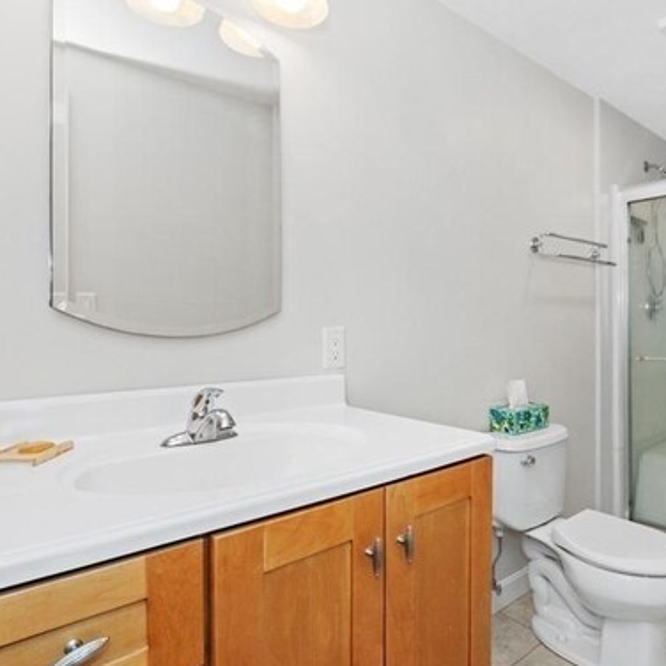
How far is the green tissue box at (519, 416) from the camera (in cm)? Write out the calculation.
Edge pixels: (488, 420), (549, 416)
Real size ≈ 21.9 cm
Apparent size = sqrt((549 - 488)^2 + (420 - 416)^2) = 61 px
Focal length ≈ 530 px
Distance from the camera = focal length * real size / apparent size = 530 * 21.9 / 61 = 190.3 cm
